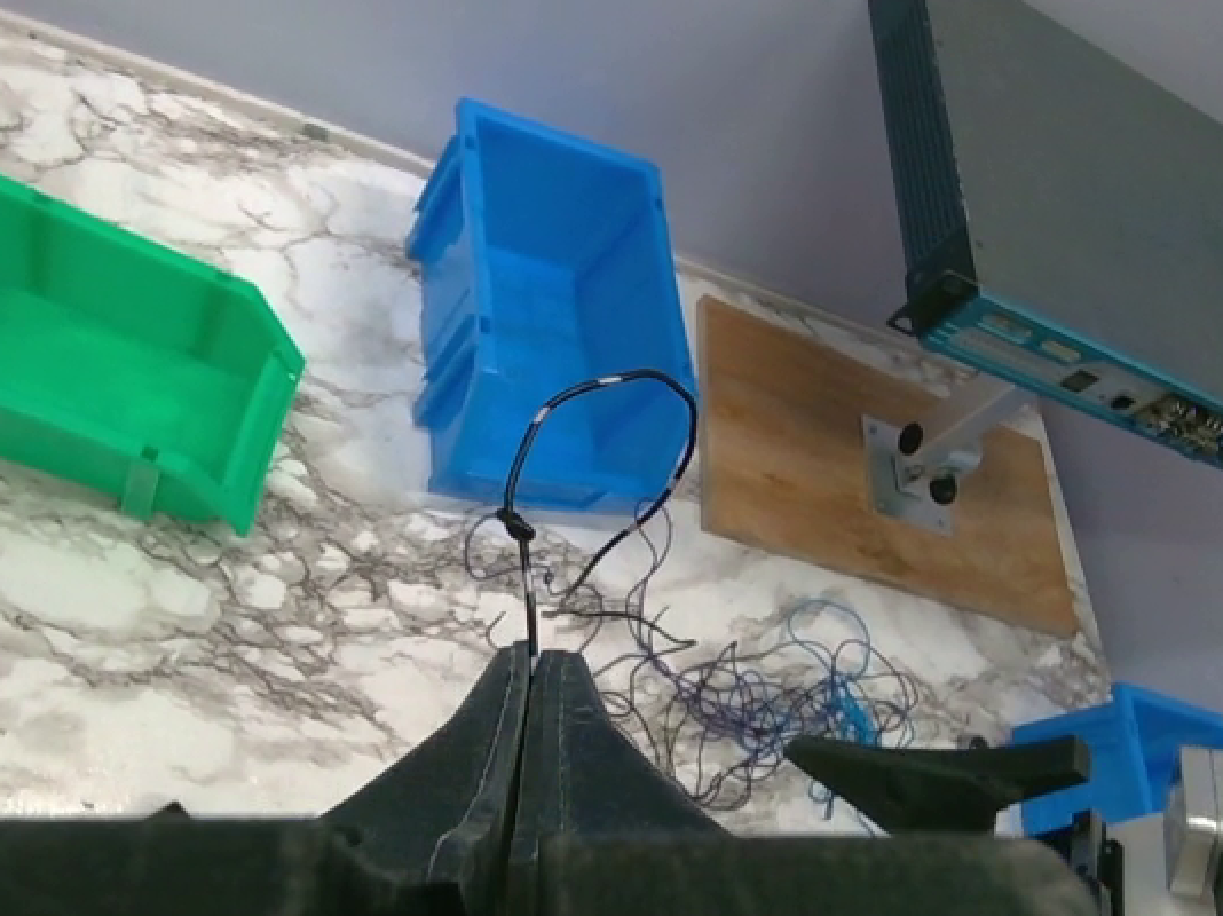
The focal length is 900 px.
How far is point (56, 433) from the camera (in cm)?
42.9
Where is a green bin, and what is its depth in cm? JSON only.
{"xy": [49, 340], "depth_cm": 49.1}
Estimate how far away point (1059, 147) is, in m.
0.517
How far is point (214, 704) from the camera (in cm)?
47.3
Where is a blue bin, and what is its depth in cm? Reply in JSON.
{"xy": [541, 248], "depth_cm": 67.9}
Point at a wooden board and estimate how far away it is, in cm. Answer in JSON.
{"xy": [786, 479], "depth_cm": 73.5}
